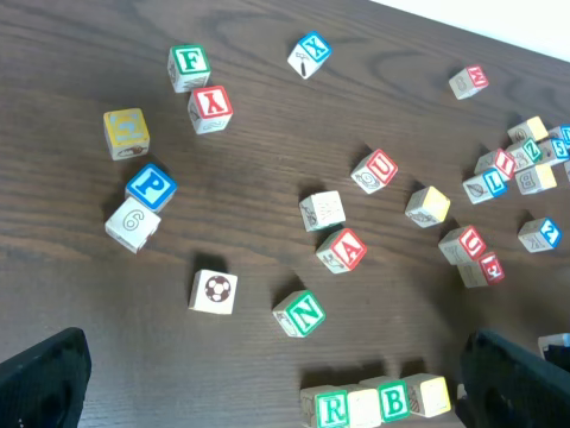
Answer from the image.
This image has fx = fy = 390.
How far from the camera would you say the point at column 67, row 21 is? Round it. 34 cm
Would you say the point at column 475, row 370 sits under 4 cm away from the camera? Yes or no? no
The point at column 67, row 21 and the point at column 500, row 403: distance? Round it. 42 cm
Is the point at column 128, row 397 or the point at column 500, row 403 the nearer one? the point at column 500, row 403
